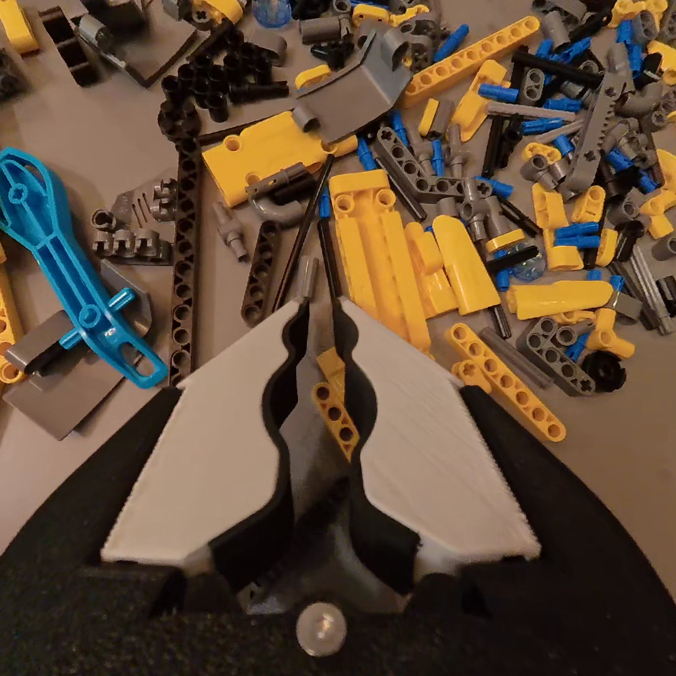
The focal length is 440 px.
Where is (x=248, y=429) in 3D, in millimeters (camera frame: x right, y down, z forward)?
(-18, 18, 84)

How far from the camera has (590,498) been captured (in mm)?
73

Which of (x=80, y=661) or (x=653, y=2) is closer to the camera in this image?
(x=80, y=661)

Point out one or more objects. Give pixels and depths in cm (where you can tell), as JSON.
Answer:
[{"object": "yellow holed beam", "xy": [334, 413]}, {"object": "short grey axle", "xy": [307, 276], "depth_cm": 16.2}]

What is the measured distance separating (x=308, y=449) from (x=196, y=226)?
0.089 metres

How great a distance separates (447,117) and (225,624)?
187mm

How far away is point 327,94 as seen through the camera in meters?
0.173

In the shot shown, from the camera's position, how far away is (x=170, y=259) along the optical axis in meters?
0.159

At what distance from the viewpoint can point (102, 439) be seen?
5.80 inches

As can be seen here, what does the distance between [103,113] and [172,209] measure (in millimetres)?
51

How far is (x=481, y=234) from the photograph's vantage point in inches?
6.70

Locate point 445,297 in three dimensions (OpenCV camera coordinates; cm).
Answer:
(3.9, -1.5, 16.7)

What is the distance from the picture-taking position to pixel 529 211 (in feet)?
0.611

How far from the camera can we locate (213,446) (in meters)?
0.080

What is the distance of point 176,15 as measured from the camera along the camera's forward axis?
17.7cm

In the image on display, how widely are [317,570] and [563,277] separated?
0.146 metres
